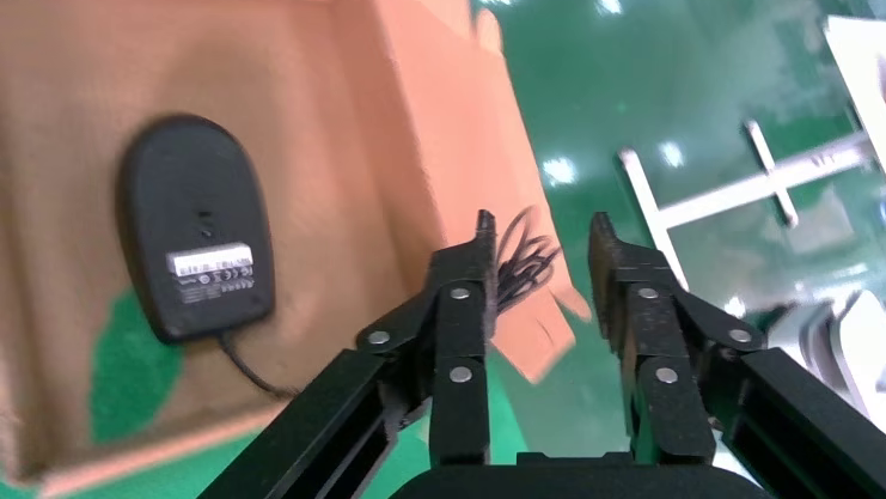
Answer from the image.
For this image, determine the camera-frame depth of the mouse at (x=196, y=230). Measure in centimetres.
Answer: 26.1 centimetres
